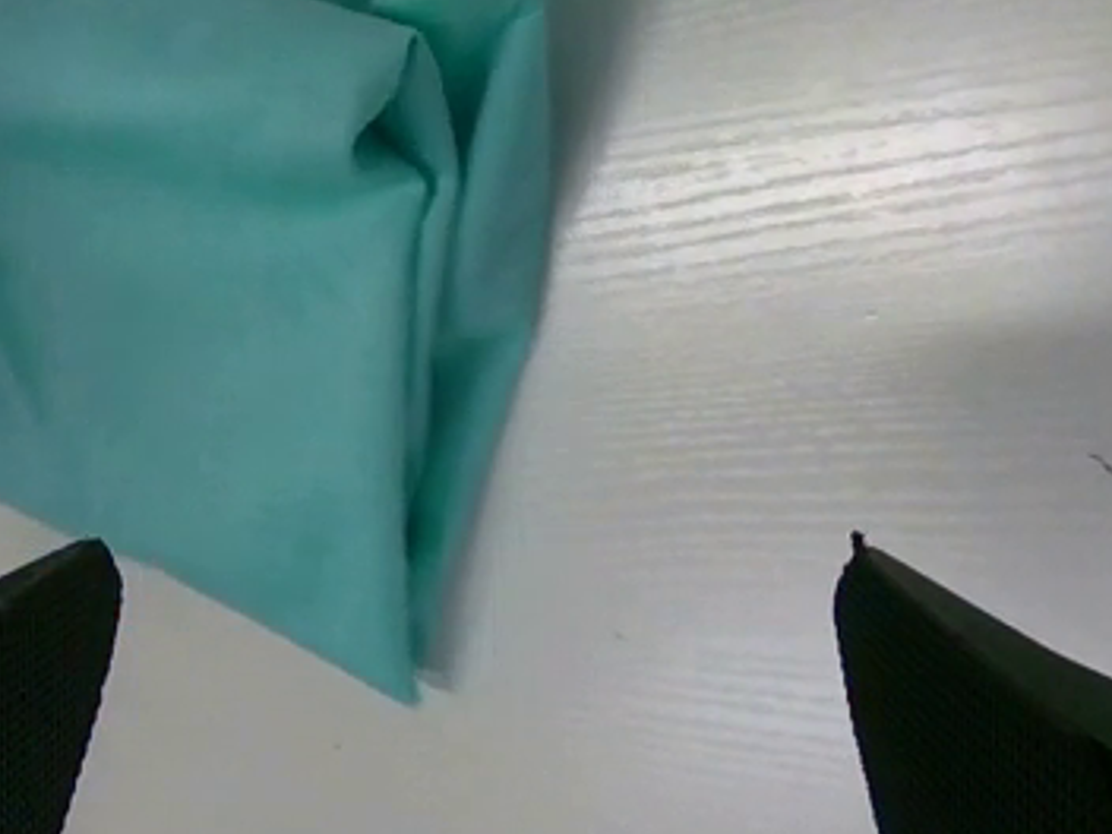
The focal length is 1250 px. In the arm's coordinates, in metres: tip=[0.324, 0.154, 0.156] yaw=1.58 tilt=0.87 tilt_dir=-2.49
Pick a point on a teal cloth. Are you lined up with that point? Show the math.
Teal cloth: at (200, 295)
Where the gripper would land if lowered straight down: (885, 392)
Error right in the picture ≈ -0.179 m
Error up in the picture ≈ 0.012 m
Picture right, in the arm's axes = (cos(yaw), sin(yaw)) = (cos(1.58), sin(1.58)) = (-0.009, 1.000)
Picture up, in the arm's axes = (-sin(yaw), cos(yaw)) = (-1.000, -0.009)
Move = error right × picture right + error up × picture up = -0.179 × (-0.009, 1.000) + 0.012 × (-1.000, -0.009) = (-0.010, -0.179) m
Target = tip + move = (0.324, 0.154) + (-0.010, -0.179) = (0.314, -0.025) m
Length of the move = √((-0.010)² + (-0.179)²) = 0.179 m
Lined up (within 0.02 m)? 0.179 ≥ 0.02, so no
